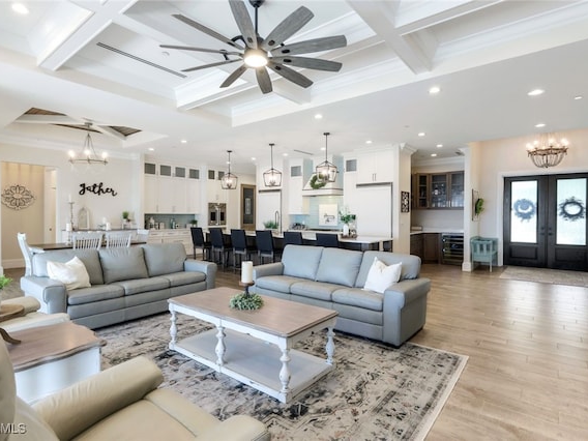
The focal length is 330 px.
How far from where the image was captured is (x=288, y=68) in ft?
9.62

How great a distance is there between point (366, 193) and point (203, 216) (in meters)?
5.29

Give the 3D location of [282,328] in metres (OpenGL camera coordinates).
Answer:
(-0.09, -0.81, -2.51)

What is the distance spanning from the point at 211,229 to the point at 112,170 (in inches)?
121

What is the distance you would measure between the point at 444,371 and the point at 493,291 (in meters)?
3.61

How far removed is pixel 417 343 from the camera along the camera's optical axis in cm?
354

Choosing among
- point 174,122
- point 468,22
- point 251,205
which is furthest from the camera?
point 251,205

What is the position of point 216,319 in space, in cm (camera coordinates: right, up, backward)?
(-67, -85, -286)

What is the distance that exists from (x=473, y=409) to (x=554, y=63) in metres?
3.35

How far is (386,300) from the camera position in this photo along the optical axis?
3392mm

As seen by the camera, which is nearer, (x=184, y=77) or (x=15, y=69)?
(x=15, y=69)

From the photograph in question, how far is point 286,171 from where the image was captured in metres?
9.67

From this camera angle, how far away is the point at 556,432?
84.5 inches

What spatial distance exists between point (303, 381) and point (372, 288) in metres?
1.55

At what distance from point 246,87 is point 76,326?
128 inches

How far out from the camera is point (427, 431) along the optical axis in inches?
83.9

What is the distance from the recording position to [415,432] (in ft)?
6.97

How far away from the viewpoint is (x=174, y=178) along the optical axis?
9811 mm

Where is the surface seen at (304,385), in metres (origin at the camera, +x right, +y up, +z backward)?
(0.08, -1.26, -2.55)

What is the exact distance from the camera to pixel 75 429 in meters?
1.35

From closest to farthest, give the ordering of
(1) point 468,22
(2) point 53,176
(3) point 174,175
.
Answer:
(1) point 468,22 < (2) point 53,176 < (3) point 174,175

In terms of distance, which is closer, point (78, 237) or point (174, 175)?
point (78, 237)

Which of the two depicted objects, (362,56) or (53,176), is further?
(53,176)
